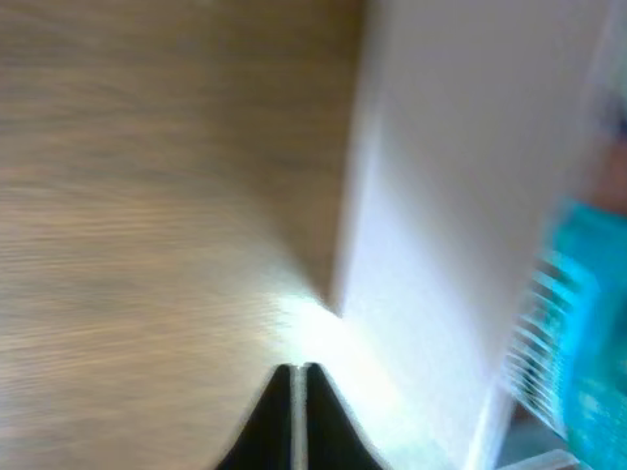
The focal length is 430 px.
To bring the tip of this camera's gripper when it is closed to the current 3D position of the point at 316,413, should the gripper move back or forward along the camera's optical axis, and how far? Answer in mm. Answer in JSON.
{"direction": "back", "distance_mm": 25}

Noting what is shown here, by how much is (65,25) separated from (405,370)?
0.154m

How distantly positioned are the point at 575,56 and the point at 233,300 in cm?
14.2

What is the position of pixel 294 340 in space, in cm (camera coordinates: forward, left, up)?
(19.9, 0.9, -4.9)

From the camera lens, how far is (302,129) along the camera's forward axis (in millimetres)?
163

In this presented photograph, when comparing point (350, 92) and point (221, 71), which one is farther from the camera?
point (350, 92)

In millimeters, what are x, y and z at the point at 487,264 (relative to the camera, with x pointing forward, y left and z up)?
(111, -45, -8)

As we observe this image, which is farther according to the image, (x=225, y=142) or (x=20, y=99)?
(x=225, y=142)

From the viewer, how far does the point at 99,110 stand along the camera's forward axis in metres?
0.134

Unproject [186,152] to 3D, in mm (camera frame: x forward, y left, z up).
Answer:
(149, 45, 29)

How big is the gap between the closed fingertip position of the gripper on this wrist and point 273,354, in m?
0.106

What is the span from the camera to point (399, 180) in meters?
0.144

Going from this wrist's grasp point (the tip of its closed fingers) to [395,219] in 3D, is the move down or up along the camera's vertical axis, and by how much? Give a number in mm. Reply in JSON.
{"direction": "up", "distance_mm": 39}

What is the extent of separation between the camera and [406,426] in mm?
257

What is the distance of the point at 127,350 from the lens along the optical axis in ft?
0.550

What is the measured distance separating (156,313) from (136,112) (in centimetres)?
7.7

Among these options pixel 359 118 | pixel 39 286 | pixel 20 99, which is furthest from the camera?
pixel 359 118

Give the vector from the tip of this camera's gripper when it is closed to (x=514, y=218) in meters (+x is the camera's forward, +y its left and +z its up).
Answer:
(0.008, -0.052, 0.038)

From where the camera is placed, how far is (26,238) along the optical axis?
0.455 feet

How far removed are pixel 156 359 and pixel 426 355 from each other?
0.358 ft

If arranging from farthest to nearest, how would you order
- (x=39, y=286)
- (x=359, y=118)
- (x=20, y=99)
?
(x=359, y=118), (x=39, y=286), (x=20, y=99)

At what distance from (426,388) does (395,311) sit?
2.7 centimetres

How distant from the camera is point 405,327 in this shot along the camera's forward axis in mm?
147

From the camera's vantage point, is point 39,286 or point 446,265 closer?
point 446,265

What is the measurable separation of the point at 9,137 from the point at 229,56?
2.89 inches

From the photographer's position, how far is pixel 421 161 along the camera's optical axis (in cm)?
13.2

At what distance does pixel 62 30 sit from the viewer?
0.122 metres
